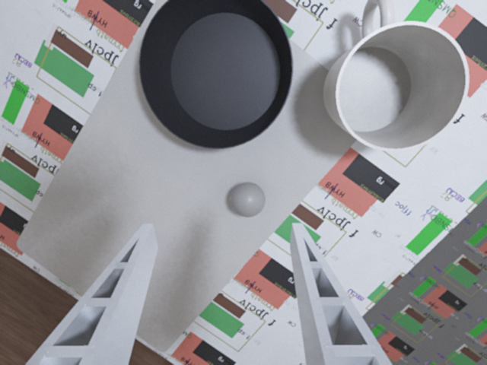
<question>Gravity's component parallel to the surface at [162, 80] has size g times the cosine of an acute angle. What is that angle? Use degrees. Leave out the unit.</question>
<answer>23</answer>
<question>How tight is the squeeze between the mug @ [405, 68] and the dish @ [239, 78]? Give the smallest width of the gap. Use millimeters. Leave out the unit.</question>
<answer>33</answer>
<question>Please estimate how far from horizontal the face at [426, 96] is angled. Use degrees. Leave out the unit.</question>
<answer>89</answer>
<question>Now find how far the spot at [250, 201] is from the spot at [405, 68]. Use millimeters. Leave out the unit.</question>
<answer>206</answer>
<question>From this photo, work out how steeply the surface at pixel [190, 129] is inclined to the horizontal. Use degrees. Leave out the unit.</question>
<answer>72</answer>
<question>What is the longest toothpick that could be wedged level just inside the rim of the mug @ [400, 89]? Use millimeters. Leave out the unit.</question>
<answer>86</answer>
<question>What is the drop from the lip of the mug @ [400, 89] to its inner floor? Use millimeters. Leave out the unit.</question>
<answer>106</answer>
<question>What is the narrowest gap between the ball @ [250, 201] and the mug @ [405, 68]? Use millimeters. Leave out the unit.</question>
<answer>106</answer>
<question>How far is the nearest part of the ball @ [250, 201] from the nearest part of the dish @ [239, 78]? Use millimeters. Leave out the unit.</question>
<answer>48</answer>
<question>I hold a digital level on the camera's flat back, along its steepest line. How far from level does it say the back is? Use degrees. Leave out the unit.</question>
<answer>17</answer>
